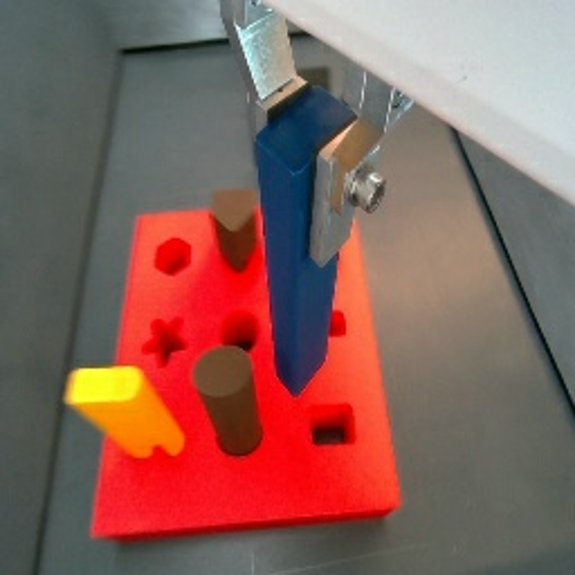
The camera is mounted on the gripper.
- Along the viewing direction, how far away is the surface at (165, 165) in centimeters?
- Estimated at 47.6 centimeters.
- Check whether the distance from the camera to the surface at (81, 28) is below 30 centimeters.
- Nope.
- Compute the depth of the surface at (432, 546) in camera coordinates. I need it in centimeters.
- Approximately 29.4 centimeters.
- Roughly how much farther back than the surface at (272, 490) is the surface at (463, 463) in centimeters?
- Approximately 5.5 centimeters.
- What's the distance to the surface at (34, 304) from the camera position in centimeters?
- I'd say 34.8 centimeters.
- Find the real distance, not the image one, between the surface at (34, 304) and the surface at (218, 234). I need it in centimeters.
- It comes to 19.8 centimeters.
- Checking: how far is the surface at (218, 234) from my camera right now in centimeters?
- Estimated at 32.1 centimeters.
